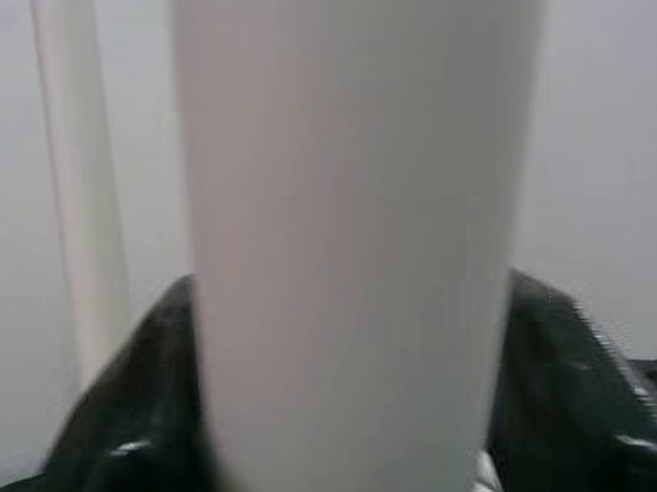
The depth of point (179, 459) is 54 mm.
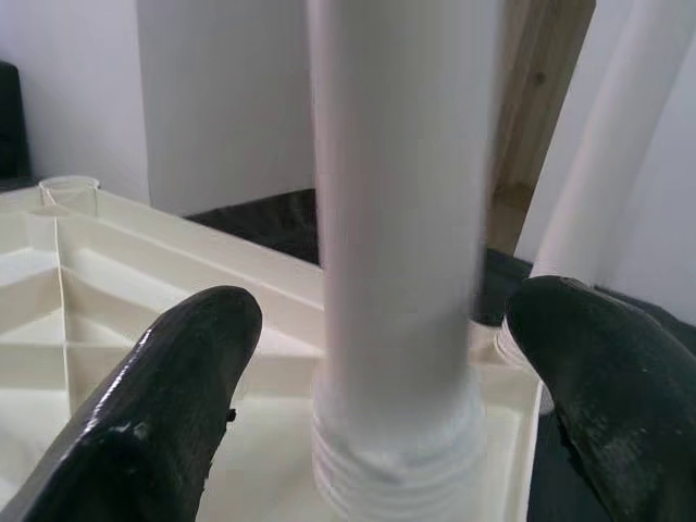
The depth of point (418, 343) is 89 mm.
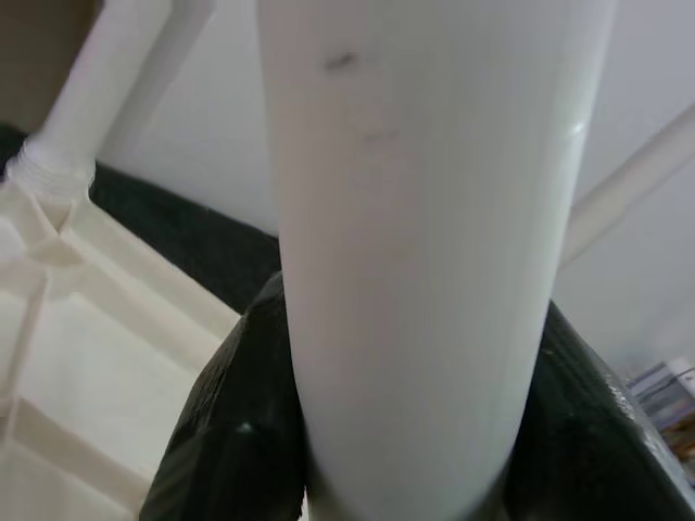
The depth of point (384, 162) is 51 mm.
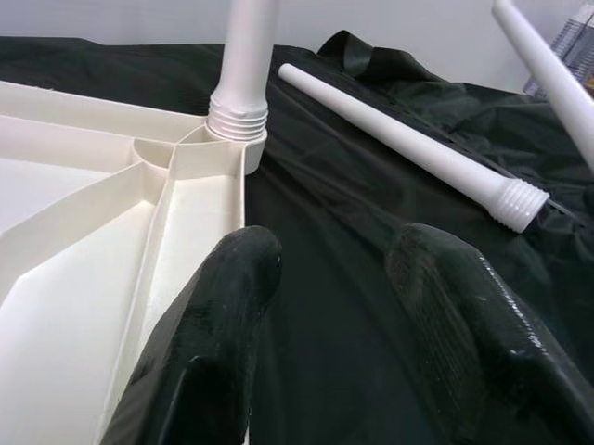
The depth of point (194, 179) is 296 mm.
